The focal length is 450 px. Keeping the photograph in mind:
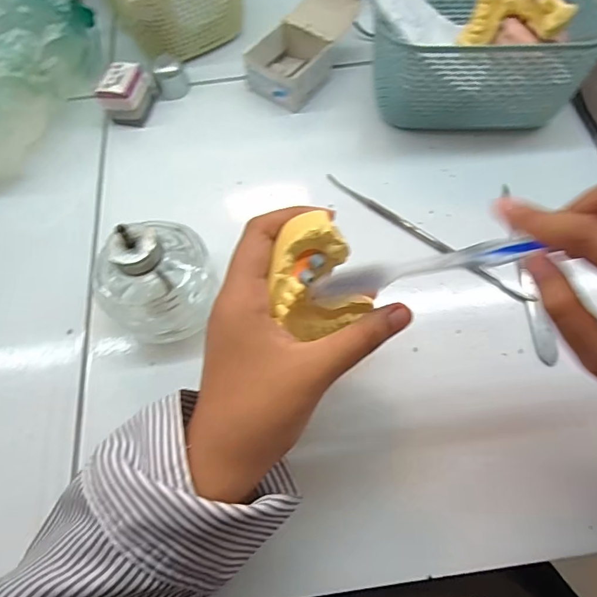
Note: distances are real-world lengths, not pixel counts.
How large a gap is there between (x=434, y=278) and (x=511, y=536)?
0.162 metres

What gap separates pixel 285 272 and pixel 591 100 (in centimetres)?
33.2

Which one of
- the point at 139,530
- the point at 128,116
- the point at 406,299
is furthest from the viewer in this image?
the point at 128,116

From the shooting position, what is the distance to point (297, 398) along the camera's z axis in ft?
0.665

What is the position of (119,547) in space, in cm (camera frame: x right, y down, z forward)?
(-7.3, 10.2, 18.7)

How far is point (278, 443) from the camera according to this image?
0.669ft

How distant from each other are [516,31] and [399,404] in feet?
0.958

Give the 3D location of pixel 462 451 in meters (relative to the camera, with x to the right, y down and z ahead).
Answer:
(0.101, 0.094, 0.276)

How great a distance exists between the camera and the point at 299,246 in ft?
0.719

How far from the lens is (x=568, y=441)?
270mm

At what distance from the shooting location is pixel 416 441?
276 mm

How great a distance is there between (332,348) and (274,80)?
0.258 metres

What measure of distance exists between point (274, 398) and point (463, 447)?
5.67 inches

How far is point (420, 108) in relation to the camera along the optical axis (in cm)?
35.1

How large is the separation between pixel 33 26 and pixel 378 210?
0.291 meters

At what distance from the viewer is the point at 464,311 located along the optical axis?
0.994 feet

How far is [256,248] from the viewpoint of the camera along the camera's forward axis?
0.218 m

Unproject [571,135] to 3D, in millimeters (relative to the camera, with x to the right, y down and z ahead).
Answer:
(222, -132, 360)

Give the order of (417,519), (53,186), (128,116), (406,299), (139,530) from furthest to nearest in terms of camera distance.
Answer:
1. (53,186)
2. (128,116)
3. (406,299)
4. (417,519)
5. (139,530)

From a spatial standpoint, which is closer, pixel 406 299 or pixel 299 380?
pixel 299 380

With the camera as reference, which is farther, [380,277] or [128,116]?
[128,116]

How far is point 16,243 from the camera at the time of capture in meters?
0.552

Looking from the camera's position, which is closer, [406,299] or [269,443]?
[269,443]
